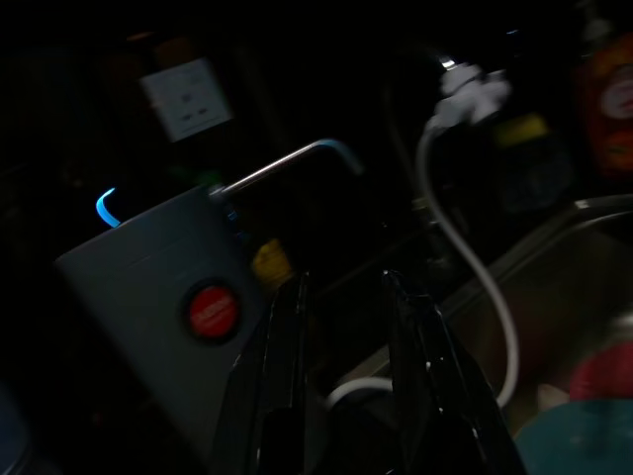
For this image, is the point at [389, 124] less than 200 millimeters away from the camera? Yes or no? Answer: no
how about the point at [616, 419], is it farther than 300 millimeters from the camera
Yes or no? Answer: yes
Range to the point at [238, 419]? Answer: 64 millimeters
Depth reading at the point at [228, 333]? Answer: 281 millimeters
